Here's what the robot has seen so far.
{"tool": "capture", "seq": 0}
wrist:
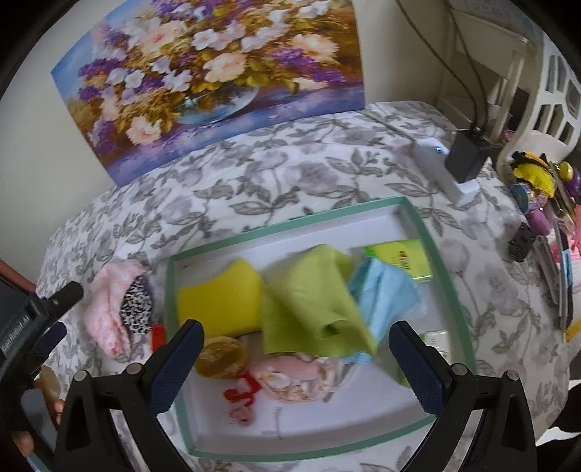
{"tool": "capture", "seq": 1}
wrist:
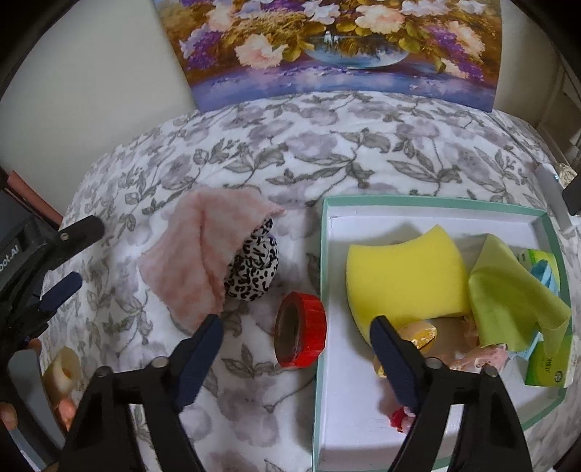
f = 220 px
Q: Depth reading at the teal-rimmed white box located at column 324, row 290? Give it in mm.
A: ~160 mm
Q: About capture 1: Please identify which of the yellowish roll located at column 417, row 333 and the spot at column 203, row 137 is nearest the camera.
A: the yellowish roll located at column 417, row 333
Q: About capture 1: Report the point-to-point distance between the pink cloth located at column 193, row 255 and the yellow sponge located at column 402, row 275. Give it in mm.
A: ~154 mm
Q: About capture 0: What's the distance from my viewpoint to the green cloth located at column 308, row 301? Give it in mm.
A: ~146 mm
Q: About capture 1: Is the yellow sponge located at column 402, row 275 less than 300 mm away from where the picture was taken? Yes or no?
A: yes
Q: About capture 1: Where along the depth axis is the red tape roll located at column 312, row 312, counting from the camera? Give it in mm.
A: ~138 mm
